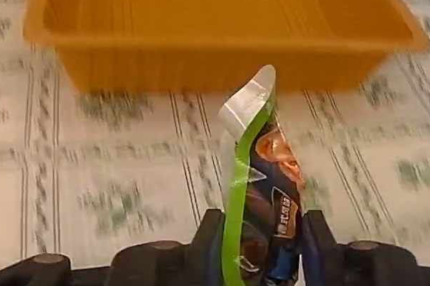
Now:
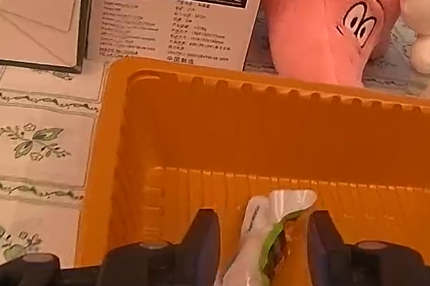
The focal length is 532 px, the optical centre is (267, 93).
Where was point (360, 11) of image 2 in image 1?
out of view
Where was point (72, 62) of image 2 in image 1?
out of view
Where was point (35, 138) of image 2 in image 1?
out of view
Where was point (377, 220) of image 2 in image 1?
out of view
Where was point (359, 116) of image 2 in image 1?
out of view
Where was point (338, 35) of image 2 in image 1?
out of view
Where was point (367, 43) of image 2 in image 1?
out of view
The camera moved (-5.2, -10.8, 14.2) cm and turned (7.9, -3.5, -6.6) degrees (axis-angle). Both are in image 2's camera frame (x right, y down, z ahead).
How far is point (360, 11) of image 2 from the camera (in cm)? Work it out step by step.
Match in image 1: out of view, so can't triangulate
Depth ≈ 45.0 cm
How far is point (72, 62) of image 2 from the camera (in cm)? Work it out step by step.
Match in image 1: out of view, so can't triangulate
Depth ≈ 39.7 cm
